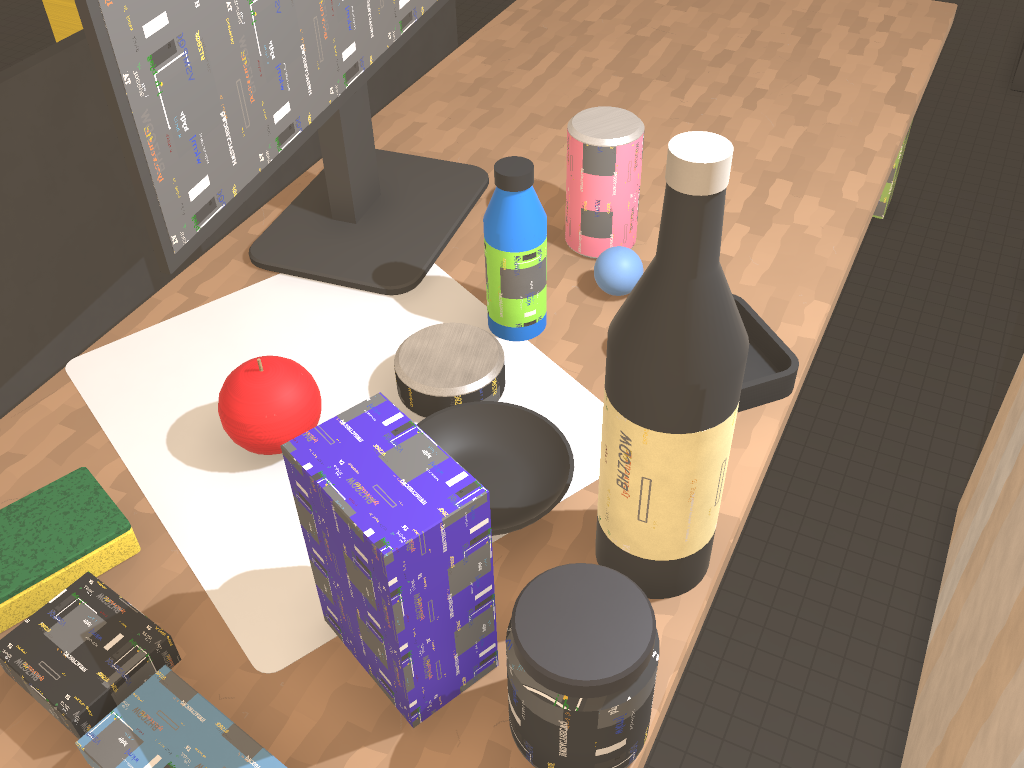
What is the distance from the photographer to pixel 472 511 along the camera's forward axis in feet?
1.626

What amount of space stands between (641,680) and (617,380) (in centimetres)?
15.5

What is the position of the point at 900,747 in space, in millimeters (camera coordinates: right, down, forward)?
(590, 552, 1513)

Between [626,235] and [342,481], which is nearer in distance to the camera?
[342,481]

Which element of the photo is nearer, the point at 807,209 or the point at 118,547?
the point at 118,547

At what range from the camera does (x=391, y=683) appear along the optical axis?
56.7 centimetres

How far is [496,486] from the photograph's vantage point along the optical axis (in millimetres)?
705

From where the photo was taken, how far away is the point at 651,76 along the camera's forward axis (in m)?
1.185

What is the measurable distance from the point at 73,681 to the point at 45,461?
22.3 centimetres

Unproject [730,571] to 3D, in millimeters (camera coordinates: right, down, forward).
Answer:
(386, 331, 1761)

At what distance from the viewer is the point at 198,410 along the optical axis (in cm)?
77.5

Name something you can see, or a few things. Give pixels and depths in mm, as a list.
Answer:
- bottle [515,253]: 769 mm

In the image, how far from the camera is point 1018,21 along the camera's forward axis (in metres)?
3.455

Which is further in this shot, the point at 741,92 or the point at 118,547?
the point at 741,92

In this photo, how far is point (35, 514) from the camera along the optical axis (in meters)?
0.661

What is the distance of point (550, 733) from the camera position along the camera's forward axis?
51.5 centimetres

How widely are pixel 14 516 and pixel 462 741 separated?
0.335m

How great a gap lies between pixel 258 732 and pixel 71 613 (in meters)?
0.139
